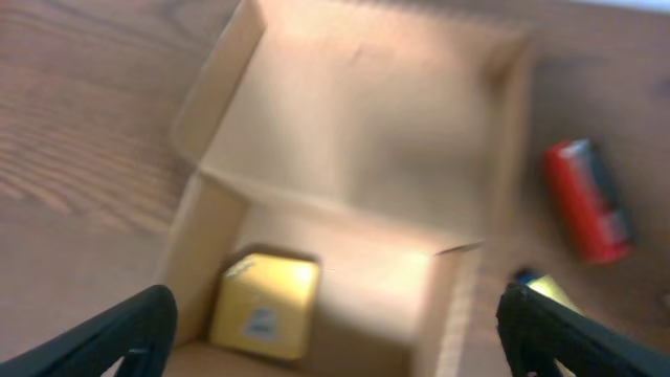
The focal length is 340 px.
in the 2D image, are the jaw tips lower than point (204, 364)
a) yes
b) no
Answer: b
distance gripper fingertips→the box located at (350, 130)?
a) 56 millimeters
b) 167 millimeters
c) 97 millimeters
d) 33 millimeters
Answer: b
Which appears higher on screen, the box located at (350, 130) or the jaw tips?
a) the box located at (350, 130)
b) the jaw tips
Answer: a
